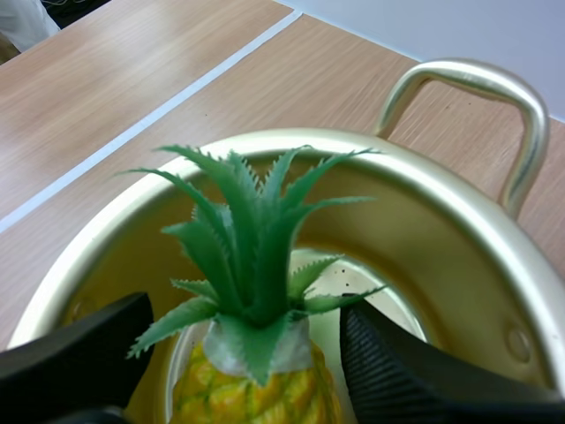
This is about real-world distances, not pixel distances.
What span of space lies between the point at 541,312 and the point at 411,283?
65 millimetres

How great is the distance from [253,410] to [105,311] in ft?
0.161

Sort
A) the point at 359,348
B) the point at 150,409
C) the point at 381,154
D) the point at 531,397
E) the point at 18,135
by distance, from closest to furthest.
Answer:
the point at 531,397 → the point at 359,348 → the point at 381,154 → the point at 150,409 → the point at 18,135

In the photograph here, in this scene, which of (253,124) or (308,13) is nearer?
(253,124)

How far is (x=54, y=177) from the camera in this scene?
25.0 cm

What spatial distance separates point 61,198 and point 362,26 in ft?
0.840

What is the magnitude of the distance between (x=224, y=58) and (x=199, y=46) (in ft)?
0.118

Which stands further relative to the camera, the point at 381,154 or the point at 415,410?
the point at 381,154

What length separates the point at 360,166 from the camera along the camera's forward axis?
120 millimetres

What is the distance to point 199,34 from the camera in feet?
1.026

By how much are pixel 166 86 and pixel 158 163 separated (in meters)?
0.084

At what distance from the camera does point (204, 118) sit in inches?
9.93

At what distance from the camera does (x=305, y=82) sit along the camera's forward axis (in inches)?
9.88

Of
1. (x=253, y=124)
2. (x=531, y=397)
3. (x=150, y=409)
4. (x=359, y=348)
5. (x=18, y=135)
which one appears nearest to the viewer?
(x=531, y=397)

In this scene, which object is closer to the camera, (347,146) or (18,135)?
(347,146)

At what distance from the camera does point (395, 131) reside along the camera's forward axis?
0.212 metres

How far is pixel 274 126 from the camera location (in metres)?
0.234

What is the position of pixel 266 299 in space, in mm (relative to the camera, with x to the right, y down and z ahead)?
(-5, 22, 89)

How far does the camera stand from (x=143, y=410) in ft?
0.470

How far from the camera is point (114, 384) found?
0.091 metres

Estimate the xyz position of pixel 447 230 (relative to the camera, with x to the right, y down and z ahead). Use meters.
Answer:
(0.052, 0.005, 0.108)

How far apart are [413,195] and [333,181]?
1.18 inches

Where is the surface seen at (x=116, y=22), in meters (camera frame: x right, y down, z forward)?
(-0.175, -0.202, 0.354)
